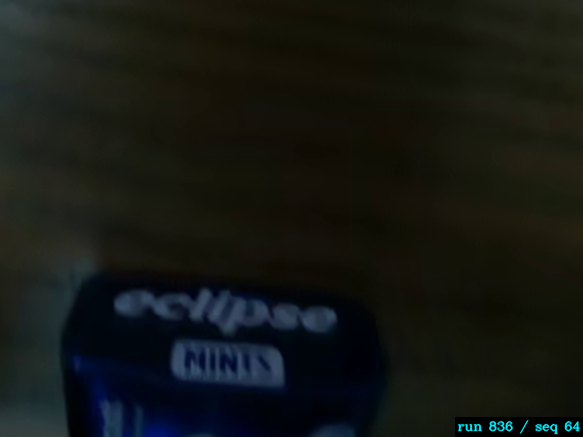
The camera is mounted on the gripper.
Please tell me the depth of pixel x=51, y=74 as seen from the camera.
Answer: about 82 mm
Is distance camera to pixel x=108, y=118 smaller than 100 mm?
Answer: yes
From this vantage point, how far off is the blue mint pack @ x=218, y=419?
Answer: about 74 mm
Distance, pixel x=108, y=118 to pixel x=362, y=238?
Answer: about 39 mm
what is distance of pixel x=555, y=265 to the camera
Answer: about 100 mm
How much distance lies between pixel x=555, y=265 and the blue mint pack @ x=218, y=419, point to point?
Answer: about 56 mm
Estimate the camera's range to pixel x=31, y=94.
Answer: about 82 mm
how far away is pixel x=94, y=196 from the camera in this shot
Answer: about 89 mm
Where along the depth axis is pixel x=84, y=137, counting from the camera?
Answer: about 86 mm
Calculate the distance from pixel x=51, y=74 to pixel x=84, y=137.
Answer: about 9 mm
